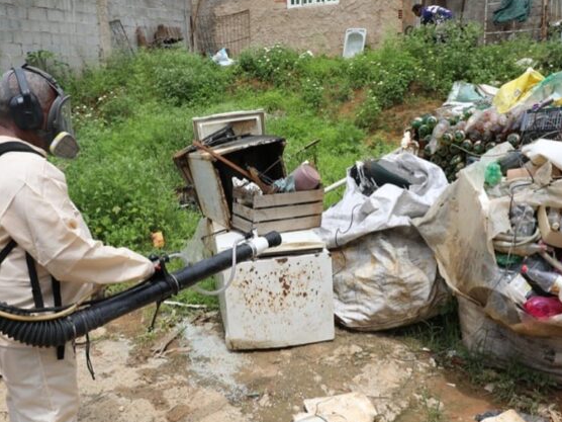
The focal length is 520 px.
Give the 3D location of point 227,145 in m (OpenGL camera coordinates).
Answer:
(-0.37, 0.46, -3.66)

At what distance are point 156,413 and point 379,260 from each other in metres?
1.68

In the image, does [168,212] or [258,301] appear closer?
[258,301]

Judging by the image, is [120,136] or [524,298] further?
[120,136]

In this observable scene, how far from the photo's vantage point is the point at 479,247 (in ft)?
9.65

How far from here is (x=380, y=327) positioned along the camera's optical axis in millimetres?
3580

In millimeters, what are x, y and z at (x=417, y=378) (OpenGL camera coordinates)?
(819, -1006, -3180)

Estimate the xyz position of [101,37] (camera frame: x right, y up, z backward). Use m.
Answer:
(-3.72, 3.58, -10.70)

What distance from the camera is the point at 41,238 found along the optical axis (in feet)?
5.68

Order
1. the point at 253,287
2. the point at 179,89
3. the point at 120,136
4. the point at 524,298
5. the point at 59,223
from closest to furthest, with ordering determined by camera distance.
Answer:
the point at 59,223, the point at 524,298, the point at 253,287, the point at 120,136, the point at 179,89

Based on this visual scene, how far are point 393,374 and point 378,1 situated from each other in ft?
31.5

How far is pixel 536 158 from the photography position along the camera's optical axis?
3.47 m

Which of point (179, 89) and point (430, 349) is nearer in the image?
point (430, 349)

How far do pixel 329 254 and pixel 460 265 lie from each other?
32.2 inches

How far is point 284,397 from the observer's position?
304cm

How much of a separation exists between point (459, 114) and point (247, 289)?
3.75m

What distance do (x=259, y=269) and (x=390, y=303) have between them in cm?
89

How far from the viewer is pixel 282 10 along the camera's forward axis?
39.6 feet

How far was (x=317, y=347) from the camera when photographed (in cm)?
348

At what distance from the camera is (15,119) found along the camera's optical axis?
6.18 ft

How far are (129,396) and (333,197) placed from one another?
2829 millimetres

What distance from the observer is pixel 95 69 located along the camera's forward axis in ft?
34.2

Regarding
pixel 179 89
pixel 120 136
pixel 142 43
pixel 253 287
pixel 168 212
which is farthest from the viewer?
pixel 142 43
